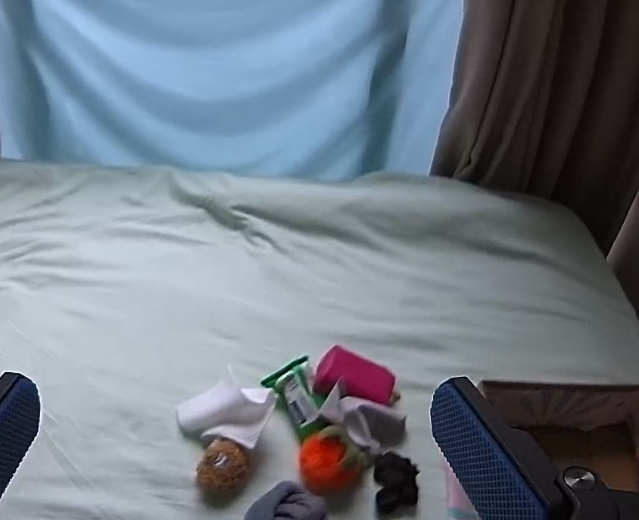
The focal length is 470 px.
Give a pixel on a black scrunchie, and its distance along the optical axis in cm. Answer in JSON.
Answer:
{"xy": [395, 483], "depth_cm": 49.7}

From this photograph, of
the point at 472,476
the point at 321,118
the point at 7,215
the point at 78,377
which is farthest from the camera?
the point at 321,118

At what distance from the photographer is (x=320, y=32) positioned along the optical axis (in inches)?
38.50

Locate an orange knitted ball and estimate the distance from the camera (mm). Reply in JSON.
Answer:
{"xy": [327, 462], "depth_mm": 490}

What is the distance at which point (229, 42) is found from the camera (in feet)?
3.219

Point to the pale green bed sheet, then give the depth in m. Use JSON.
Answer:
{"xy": [10, 298], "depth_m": 0.632}

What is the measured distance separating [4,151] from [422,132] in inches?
46.34

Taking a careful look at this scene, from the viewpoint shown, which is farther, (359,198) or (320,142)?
(320,142)

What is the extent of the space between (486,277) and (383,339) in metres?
0.250

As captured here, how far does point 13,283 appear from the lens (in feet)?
2.151

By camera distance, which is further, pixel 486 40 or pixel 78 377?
pixel 486 40

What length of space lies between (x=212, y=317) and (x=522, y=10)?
769mm

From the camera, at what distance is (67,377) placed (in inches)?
21.84

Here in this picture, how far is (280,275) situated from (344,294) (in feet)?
0.355

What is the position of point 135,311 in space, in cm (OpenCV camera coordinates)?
(-27.4, 7.8, 66.1)

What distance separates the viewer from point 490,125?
0.884 m

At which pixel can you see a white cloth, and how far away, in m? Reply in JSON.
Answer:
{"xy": [225, 408], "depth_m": 0.536}

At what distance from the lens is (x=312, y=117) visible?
1.120 meters

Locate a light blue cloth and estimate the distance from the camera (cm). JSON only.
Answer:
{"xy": [191, 32], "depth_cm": 95.7}

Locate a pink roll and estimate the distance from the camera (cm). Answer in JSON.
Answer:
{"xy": [353, 374], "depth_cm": 57.9}

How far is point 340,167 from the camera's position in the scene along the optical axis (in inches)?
47.98

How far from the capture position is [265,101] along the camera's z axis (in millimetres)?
1082

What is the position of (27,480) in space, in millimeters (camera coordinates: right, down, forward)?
(-337, 272, 433)
